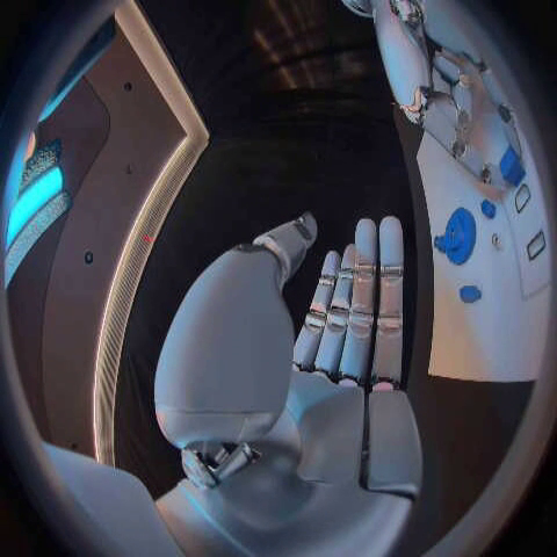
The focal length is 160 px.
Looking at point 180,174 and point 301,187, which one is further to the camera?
point 180,174

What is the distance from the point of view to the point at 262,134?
3.736 feet

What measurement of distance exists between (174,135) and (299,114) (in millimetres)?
1304

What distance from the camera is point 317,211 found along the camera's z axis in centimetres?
76.7

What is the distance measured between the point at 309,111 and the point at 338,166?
27.15 inches

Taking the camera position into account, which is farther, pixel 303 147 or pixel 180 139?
pixel 180 139

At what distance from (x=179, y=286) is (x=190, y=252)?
19.6 cm

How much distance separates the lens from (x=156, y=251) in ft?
3.516

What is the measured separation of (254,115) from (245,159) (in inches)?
25.92

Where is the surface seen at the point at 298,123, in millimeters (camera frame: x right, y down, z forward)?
(146, -1024, 1049)

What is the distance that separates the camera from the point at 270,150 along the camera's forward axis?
3.381 feet

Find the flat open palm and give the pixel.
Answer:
(337, 349)

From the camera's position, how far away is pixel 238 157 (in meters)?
1.130

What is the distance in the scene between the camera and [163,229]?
1136mm

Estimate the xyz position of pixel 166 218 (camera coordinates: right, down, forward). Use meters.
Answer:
(-1.058, -0.438, 1.172)

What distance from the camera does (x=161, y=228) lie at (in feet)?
3.771

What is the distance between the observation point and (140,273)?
3.330ft
